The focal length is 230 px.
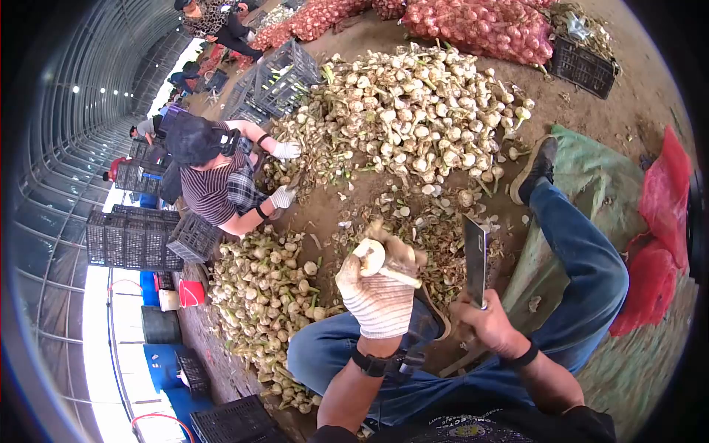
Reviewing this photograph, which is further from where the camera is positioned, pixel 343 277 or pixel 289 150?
pixel 289 150

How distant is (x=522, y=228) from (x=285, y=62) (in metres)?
1.635

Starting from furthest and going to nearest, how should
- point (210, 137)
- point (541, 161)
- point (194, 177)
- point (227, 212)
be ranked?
point (227, 212), point (194, 177), point (210, 137), point (541, 161)

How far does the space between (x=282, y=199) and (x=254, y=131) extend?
0.382 m

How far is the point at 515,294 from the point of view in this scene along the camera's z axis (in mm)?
558

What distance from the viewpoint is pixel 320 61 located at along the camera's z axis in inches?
48.95

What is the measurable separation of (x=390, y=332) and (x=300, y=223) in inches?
32.44

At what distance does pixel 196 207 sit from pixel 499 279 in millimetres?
1140

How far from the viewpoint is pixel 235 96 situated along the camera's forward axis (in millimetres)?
1337

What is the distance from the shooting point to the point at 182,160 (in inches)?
23.57

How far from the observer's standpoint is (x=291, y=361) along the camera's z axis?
35.1 centimetres

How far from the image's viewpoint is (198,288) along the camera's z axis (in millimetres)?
1417

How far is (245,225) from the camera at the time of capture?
2.988 feet

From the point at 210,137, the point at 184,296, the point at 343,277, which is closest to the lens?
the point at 343,277

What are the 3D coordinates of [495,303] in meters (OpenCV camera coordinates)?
(0.200, 0.112, 0.277)

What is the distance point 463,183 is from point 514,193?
188mm

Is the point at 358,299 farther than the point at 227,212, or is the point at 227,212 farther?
the point at 227,212

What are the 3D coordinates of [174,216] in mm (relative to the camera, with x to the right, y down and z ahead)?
(-2034, -126, 1896)

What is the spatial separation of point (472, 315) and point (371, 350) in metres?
0.147

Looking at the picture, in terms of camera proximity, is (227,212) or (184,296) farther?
(184,296)

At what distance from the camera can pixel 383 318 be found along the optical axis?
26.8cm

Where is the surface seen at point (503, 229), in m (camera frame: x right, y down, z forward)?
(0.471, 0.006, 0.633)

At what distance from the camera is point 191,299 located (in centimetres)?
123.2
